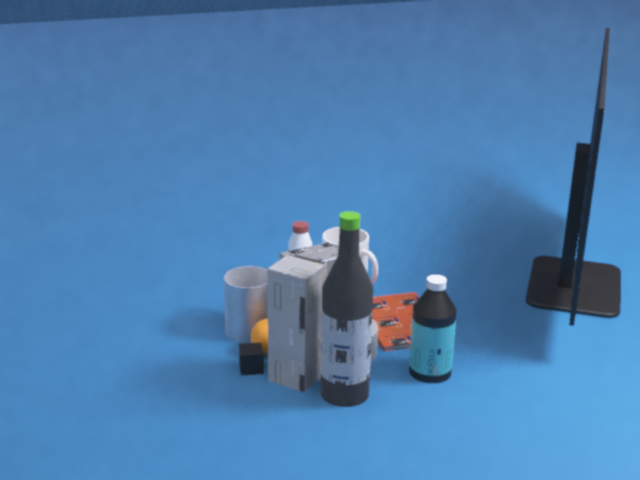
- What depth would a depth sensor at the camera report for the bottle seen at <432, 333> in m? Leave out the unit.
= 1.49
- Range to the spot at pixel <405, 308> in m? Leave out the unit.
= 1.73
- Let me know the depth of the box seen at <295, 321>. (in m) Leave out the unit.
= 1.45
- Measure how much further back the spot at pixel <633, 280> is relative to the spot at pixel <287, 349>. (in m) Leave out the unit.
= 0.39
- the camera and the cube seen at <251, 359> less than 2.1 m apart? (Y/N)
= Y.
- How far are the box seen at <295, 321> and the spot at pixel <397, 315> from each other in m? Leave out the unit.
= 0.31
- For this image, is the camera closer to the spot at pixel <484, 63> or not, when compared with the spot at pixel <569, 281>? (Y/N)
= N.
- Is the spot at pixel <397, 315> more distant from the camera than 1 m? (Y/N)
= Y.
